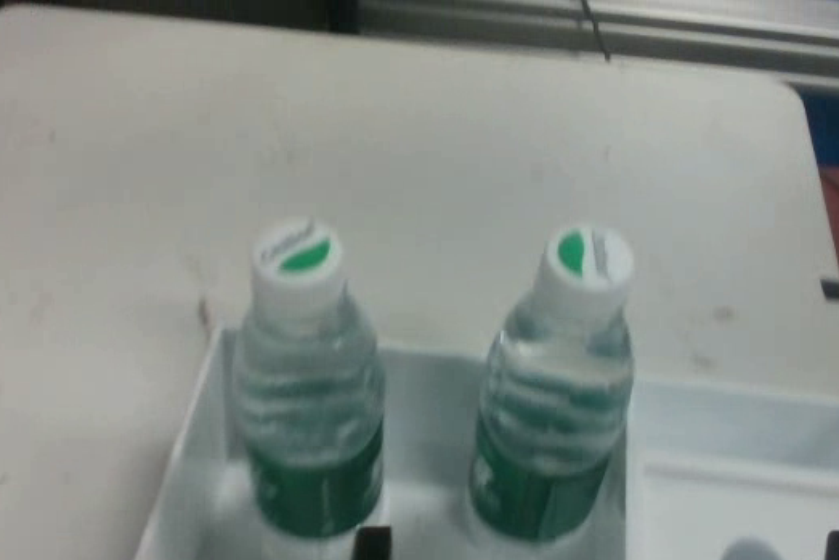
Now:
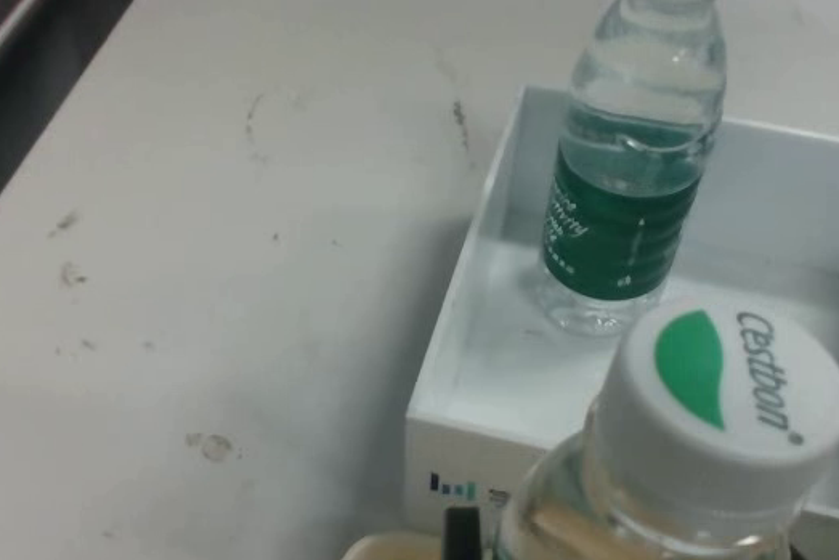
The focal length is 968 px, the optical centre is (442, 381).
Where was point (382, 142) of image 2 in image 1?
[121, 354]
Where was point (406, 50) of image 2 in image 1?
[151, 245]
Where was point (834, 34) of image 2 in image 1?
[574, 194]
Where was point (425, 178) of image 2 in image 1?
[164, 393]
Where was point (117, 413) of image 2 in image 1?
out of view
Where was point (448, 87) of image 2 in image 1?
[192, 285]
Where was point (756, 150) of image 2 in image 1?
[457, 373]
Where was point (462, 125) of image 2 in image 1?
[206, 327]
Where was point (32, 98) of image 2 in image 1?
out of view
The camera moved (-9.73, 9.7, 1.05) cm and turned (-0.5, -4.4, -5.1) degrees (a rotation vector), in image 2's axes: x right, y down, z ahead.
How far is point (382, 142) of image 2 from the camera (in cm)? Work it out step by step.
Same point in image 1: (121, 354)
Lens distortion: small
Corrected for the turn = (121, 354) rotated by (0.5, 4.4, 5.1) degrees = (205, 322)
Disparity in y = 322 − 142 = 180 px
Pixels from centre = 322 − 381 = -59 px
Depth = (focal length × move down − pixels from centre × move ahead) / disparity = (968 × 9.7 − (-59) × 1.05) / 180 = (9389.6 − (-61.95)) / 180 = 9451.55 / 180 = 52.5 cm
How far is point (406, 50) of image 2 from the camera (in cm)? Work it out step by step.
Same point in image 1: (151, 245)
Lens distortion: small
Corrected for the turn = (151, 245) rotated by (0.5, 4.4, 5.1) degrees = (243, 217)
Disparity in y = 217 − 50 = 167 px
Pixels from centre = 217 − 381 = -164 px
Depth = (focal length × move down − pixels from centre × move ahead) / disparity = (968 × 9.7 − (-164) × 1.05) / 167 = (9389.6 − (-172.2)) / 167 = 9561.8 / 167 = 57.3 cm
